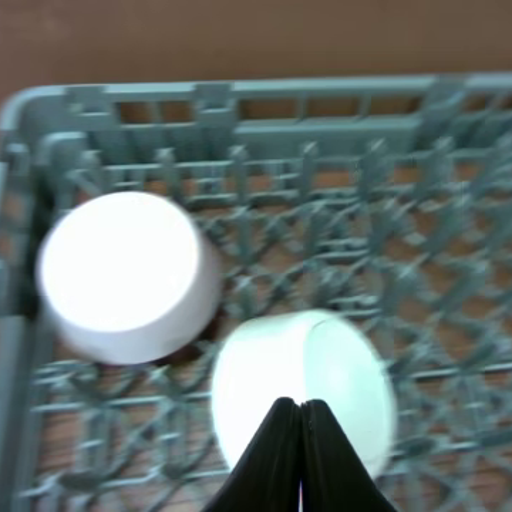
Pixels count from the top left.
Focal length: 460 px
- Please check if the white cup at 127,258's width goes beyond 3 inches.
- Yes
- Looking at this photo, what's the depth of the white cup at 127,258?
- Around 29.0 centimeters
